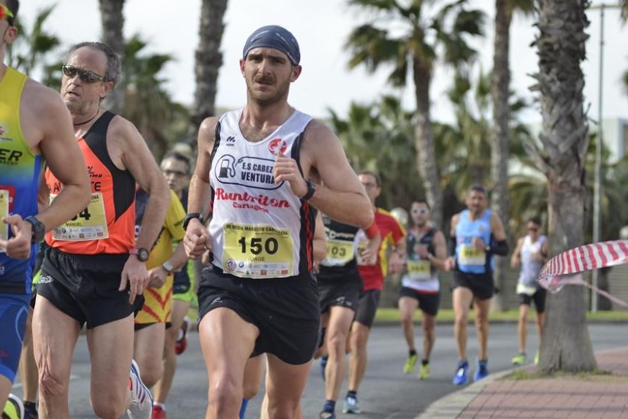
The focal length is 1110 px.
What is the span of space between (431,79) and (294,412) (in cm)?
2730

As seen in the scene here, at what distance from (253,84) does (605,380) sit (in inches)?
301

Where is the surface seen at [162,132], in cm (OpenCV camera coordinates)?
(-454, -231, 3337)

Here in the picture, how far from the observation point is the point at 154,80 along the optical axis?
31035 millimetres

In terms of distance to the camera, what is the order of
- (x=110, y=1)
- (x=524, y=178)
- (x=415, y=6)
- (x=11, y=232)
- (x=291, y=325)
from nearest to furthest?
(x=11, y=232), (x=291, y=325), (x=110, y=1), (x=415, y=6), (x=524, y=178)

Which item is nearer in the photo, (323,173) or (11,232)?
(11,232)

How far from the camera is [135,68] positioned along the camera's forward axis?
30738mm

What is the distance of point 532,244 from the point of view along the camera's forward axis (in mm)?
17524

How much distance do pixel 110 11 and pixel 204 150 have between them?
513 inches

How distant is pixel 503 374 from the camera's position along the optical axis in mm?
12654

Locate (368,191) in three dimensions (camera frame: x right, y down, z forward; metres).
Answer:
(0.52, -0.17, 10.57)

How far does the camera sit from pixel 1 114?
4.35 metres

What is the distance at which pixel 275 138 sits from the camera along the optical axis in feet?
16.9

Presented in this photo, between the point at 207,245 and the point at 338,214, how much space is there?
628mm

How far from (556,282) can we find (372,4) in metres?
23.6

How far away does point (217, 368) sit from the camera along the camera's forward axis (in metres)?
4.88

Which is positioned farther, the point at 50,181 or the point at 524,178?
the point at 524,178

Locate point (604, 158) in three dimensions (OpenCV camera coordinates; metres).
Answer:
(12.77, -2.23, 49.08)

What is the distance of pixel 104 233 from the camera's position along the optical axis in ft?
19.1

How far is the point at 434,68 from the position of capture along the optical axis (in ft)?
104

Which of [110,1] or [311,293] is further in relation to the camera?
[110,1]

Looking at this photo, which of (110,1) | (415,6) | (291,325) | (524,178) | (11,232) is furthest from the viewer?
(524,178)

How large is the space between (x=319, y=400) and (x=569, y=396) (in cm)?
234
